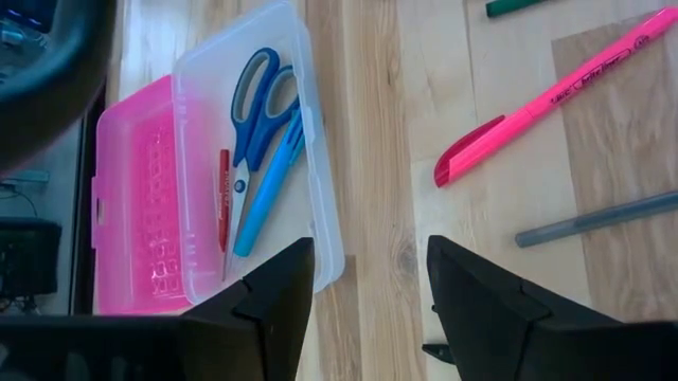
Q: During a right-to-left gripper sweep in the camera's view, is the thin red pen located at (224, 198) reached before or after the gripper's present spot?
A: after
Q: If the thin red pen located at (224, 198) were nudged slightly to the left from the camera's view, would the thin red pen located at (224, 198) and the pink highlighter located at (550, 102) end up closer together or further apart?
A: further apart
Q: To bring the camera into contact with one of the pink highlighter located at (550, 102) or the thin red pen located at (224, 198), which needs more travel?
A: the thin red pen
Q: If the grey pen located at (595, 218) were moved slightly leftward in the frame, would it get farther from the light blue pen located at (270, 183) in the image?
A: no
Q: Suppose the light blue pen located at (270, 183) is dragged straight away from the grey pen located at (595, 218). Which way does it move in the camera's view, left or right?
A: left
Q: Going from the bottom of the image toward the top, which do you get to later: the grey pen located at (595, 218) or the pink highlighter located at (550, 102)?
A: the pink highlighter
